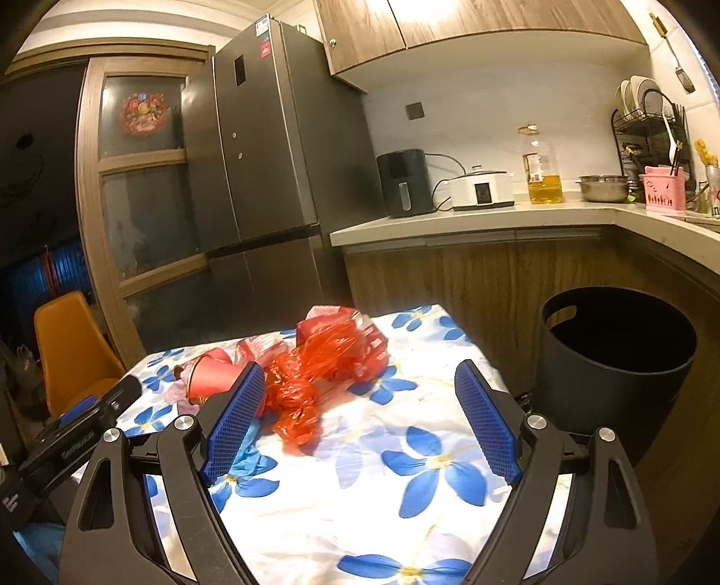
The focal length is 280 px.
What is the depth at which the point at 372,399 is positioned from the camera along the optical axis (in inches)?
12.50

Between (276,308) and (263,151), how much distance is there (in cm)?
62.8

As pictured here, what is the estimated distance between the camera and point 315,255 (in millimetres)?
950

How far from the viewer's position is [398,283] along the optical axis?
0.975 metres

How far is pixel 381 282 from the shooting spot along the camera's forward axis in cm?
100.6

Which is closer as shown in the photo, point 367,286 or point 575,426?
point 575,426

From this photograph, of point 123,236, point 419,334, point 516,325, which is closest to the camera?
point 419,334

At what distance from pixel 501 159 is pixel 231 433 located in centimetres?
142.5

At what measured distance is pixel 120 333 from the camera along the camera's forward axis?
2.966 ft

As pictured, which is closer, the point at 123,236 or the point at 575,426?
the point at 575,426

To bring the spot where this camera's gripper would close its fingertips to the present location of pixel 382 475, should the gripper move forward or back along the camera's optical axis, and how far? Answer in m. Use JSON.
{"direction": "forward", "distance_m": 0.082}

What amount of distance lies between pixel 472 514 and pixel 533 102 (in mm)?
1523

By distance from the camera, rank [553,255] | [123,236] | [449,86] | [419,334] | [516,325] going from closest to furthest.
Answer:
[419,334]
[553,255]
[516,325]
[123,236]
[449,86]

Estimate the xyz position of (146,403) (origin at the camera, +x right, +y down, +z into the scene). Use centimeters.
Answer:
(-36.5, 18.7, 35.1)

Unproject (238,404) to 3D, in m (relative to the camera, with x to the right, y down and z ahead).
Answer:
(-0.043, 0.039, 0.088)

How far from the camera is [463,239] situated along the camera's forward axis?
2.677 feet

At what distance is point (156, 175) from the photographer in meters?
1.058

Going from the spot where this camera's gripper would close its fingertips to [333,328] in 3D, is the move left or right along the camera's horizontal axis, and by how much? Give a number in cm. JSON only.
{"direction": "left", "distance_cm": 2.8}

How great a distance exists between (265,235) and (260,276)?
18.6cm

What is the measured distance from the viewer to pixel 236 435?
83mm

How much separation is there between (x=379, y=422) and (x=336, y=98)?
1.312m

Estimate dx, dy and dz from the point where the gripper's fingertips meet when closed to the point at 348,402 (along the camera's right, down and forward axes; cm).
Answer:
(-1.3, 9.0, 18.2)

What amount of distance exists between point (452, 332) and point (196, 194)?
52.38 inches

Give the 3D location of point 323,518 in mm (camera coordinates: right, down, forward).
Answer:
(-29, 185, 175)

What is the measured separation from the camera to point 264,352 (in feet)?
1.138

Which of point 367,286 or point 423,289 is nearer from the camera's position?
point 423,289

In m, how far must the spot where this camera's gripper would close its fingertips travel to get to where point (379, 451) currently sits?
0.160
